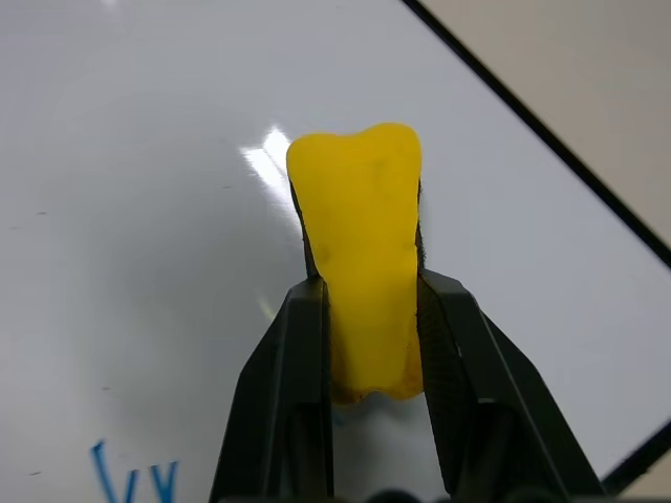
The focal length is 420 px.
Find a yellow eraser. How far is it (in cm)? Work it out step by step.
Location: (354, 182)
Edges: (350, 136), (390, 395)
Apparent span = sqrt((390 - 350)^2 + (395 - 136)^2) = 262 px
Physical span ≈ 6.2 cm
Depth = focal length * physical span / apparent span = 420 * 6.2 / 262 = 9.9 cm
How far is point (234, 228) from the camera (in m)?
0.13
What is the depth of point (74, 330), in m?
0.12
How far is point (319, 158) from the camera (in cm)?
9.9
